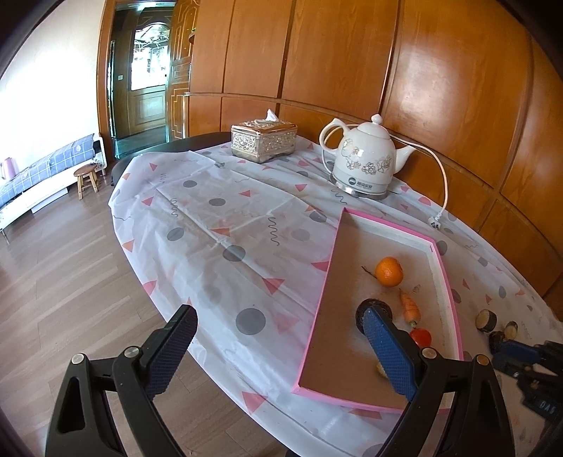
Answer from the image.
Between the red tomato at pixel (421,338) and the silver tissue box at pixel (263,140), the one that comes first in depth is the red tomato.
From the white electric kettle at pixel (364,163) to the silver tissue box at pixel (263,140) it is 26 cm.
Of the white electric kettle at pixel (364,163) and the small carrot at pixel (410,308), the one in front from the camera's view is the small carrot.
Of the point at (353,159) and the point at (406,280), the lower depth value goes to the point at (406,280).
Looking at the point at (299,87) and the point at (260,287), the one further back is the point at (299,87).
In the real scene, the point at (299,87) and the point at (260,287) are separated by 69 cm, point to point.
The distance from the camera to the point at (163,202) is 36 cm.
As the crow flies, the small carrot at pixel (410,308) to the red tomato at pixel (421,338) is 4 cm.
